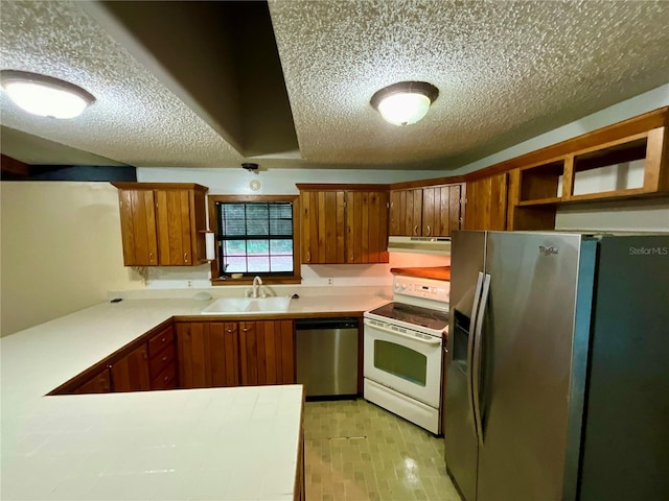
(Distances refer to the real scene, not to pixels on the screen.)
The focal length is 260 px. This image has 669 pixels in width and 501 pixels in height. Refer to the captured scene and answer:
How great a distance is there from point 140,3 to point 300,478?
186 centimetres

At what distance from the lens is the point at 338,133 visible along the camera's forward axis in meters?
1.84

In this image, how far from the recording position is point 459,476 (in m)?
1.62

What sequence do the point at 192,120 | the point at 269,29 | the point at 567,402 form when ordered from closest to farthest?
the point at 567,402, the point at 192,120, the point at 269,29

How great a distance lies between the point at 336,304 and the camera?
2.71 m

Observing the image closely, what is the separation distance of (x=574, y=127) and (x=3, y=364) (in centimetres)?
377

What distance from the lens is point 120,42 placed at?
0.92 m

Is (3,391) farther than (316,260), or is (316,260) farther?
(316,260)

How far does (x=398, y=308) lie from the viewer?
2512mm

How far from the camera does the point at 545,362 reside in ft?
3.32

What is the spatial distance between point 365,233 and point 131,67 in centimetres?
216

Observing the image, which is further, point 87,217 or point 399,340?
point 87,217

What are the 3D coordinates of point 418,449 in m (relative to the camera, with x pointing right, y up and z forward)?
(0.64, -1.52, 1.99)

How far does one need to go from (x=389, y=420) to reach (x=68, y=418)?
84.7 inches

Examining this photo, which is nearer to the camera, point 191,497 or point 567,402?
point 191,497

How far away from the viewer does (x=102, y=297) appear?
2896 millimetres

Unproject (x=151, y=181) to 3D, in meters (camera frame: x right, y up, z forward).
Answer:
(-2.00, 0.76, 2.83)

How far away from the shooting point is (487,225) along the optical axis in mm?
2016

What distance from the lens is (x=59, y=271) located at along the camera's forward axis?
2.84m

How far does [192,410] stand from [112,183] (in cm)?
246

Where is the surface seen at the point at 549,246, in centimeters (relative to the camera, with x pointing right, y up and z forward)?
(81, 1, 99)

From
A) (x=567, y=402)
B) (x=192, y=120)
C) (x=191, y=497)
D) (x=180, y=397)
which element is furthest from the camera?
(x=192, y=120)

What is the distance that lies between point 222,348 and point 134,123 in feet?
6.32
